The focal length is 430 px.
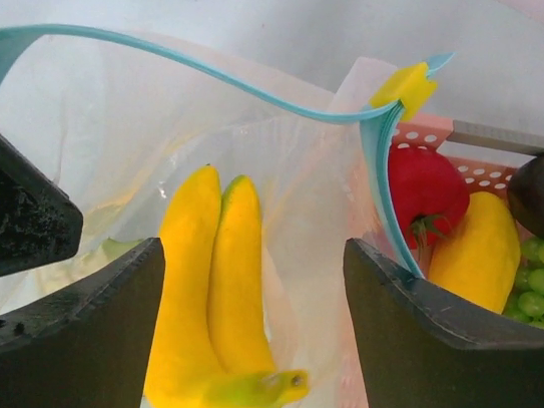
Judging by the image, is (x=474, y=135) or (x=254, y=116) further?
(x=254, y=116)

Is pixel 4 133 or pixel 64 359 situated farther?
pixel 4 133

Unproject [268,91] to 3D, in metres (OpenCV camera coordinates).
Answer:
(-0.003, -0.108, 0.414)

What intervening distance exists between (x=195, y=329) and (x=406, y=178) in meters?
0.192

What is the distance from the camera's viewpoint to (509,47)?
48.6 centimetres

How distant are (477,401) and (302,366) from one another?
281 mm

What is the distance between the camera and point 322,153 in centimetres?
39.4

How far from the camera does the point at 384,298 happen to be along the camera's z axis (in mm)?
105

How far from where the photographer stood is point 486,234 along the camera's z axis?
1.075 feet

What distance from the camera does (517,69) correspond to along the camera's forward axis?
475 millimetres

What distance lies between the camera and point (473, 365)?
0.064 metres

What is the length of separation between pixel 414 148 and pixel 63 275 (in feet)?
0.935

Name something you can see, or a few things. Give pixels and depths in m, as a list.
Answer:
- yellow banana (217,277): 0.231 m
- red fruit (425,191): 0.316 m

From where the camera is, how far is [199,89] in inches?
15.84

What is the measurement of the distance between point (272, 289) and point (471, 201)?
0.572 ft

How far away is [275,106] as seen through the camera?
1.332 ft

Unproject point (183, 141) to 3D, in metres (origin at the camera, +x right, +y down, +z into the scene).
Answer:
(-0.079, -0.055, 0.379)
